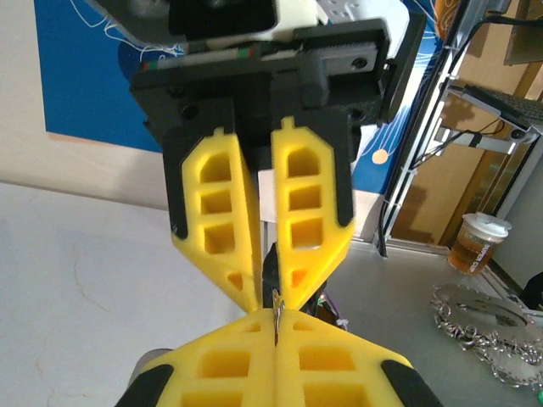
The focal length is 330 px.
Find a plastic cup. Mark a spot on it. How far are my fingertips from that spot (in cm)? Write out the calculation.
Where the fingertips would meet: pixel (277, 327), depth ≈ 9.4 cm
Plastic cup: pixel (484, 232), depth ≈ 72.7 cm
Forward = object depth − fingertip depth = 72.7 − 9.4 = 63.3 cm
Right of the fingertips ≈ 46.5 cm
Down from the fingertips ≈ 3.0 cm
Total distance = √(forward² + right² + down²) = √(63.3² + 46.5² + 3.0²) = 78.6 cm
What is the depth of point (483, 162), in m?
0.979
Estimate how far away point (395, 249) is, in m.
0.818
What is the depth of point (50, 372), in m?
0.391
